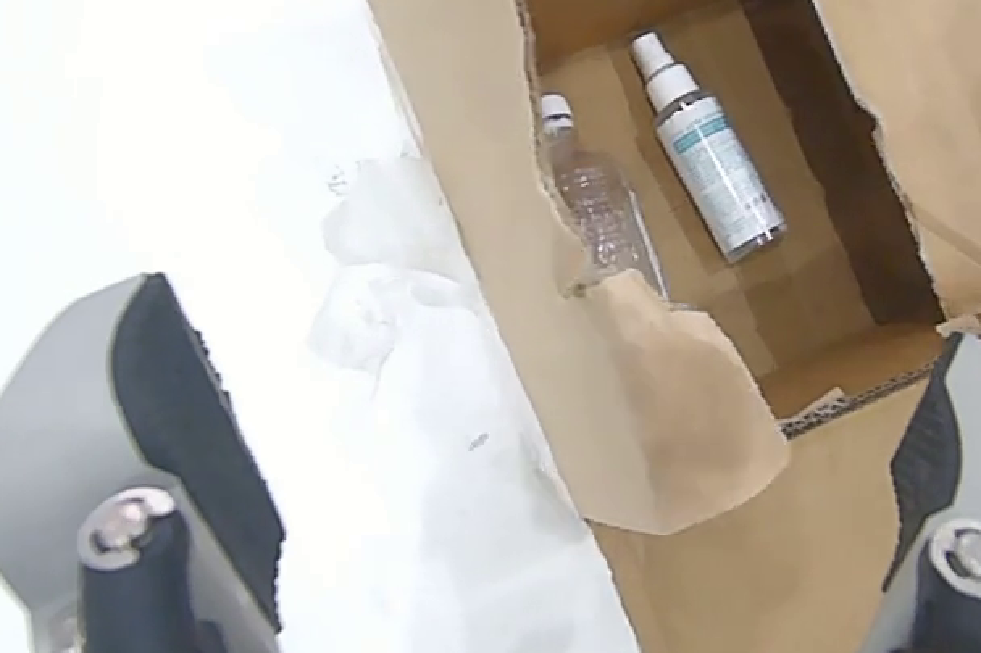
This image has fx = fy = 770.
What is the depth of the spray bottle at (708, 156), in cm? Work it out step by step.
Physical size ≈ 14.3 cm
Endpoints: (642, 35), (758, 247)
Apparent size = sqrt((758 - 642)^2 + (247 - 35)^2) = 242 px
Depth = focal length * physical size / apparent size = 770 * 14.3 / 242 = 45.5 cm
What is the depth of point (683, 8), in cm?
46.7
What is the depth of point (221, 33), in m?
0.439
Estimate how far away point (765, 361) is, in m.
0.448
